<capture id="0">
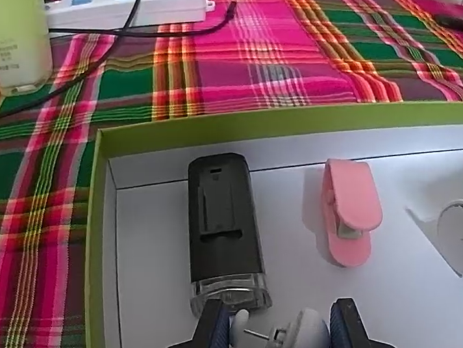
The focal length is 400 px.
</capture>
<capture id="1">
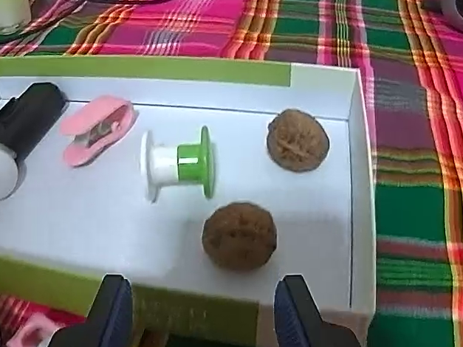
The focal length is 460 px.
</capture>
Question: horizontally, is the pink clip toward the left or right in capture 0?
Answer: Right.

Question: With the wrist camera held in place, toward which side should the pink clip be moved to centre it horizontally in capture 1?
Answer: Right.

